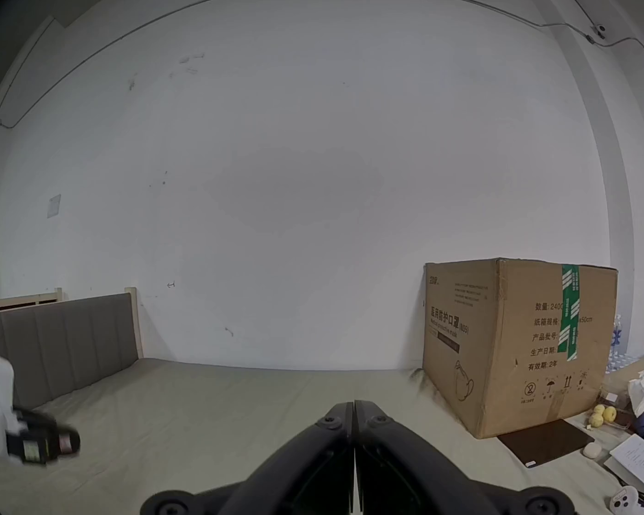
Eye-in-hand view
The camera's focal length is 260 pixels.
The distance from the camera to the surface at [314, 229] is 117 cm.
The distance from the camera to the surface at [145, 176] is 126 cm.
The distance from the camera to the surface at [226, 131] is 124 cm.
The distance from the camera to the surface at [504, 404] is 49 cm.
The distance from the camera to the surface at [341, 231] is 116 cm.
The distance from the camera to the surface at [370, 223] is 116 cm.
